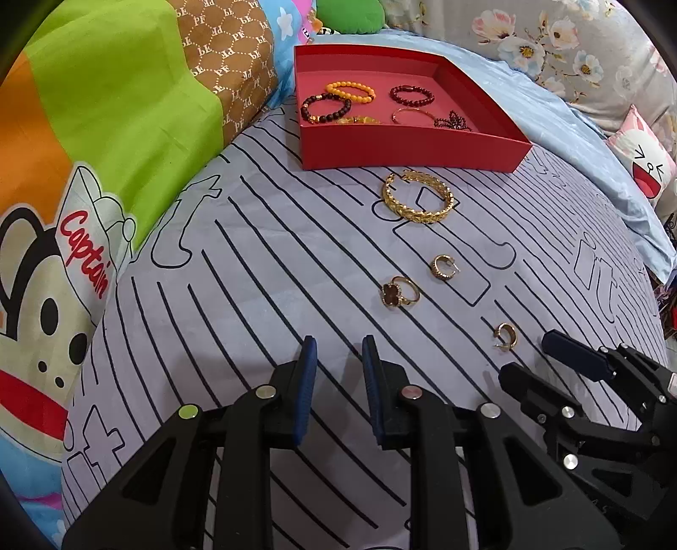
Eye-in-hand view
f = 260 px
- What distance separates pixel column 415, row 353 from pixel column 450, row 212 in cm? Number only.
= 12.2
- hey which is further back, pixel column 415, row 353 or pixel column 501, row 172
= pixel column 501, row 172
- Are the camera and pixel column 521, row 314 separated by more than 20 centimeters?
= No
